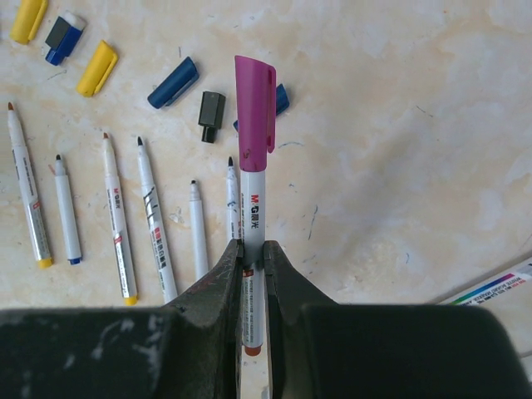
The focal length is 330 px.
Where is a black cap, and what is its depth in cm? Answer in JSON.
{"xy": [213, 101], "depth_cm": 21.7}
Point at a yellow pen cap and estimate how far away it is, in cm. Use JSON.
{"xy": [104, 60], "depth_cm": 23.3}
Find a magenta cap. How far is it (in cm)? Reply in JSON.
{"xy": [255, 75], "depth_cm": 11.3}
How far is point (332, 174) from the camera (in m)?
0.219
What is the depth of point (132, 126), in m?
0.244
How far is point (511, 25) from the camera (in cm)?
19.0
